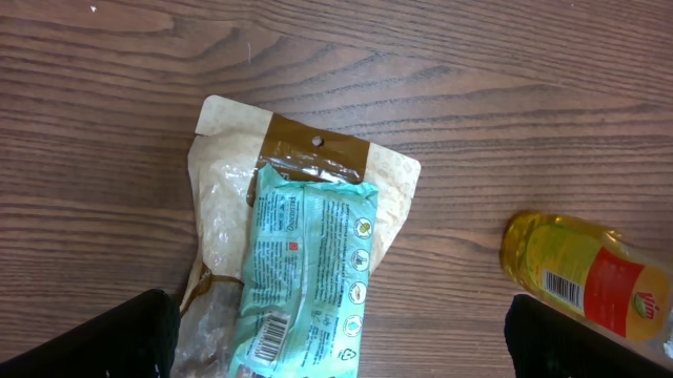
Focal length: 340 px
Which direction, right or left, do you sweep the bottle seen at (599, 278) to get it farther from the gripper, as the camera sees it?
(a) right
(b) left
a
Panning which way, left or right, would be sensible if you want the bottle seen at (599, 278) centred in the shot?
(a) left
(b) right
b
